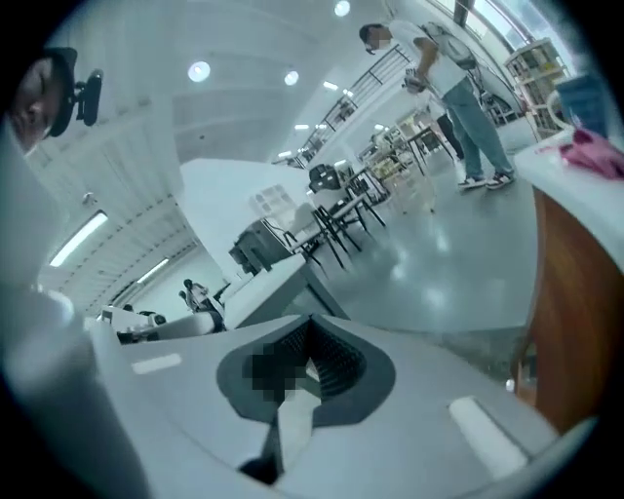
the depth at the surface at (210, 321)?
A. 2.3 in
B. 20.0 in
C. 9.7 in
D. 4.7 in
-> D. 4.7 in
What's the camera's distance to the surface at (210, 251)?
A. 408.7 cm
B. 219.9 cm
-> B. 219.9 cm
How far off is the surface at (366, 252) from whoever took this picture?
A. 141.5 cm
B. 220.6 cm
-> A. 141.5 cm
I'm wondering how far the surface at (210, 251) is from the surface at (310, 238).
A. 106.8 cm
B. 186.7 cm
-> B. 186.7 cm
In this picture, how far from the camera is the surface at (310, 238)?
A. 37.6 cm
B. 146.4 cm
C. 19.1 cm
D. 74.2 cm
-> B. 146.4 cm
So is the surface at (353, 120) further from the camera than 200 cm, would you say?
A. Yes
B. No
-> A. Yes
